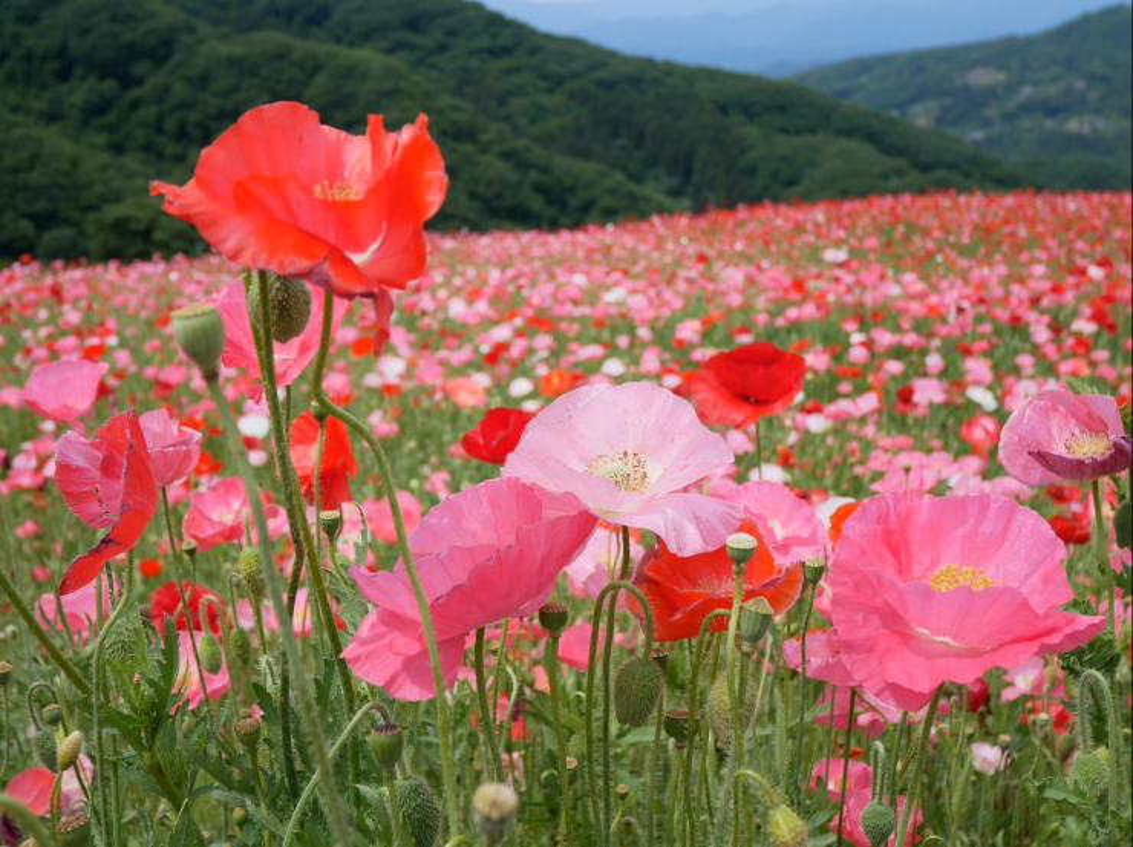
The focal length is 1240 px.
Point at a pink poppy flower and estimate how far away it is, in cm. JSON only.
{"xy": [946, 591], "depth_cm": 36.0}
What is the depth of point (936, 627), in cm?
37.3
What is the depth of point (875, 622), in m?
0.379
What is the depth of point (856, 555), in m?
0.384
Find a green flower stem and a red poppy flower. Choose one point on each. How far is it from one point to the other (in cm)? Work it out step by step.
Green flower stem: pixel (403, 549), depth: about 32.5 cm
Red poppy flower: pixel (316, 198), depth: about 34.1 cm
Offset in the image plane: about 9.8 cm
Depth offset = 34.1 - 32.5 = 1.6 cm
Total distance = sqrt(offset in the image plane^2 + depth offset^2) = sqrt(9.8^2 + 1.6^2) = 9.9 cm
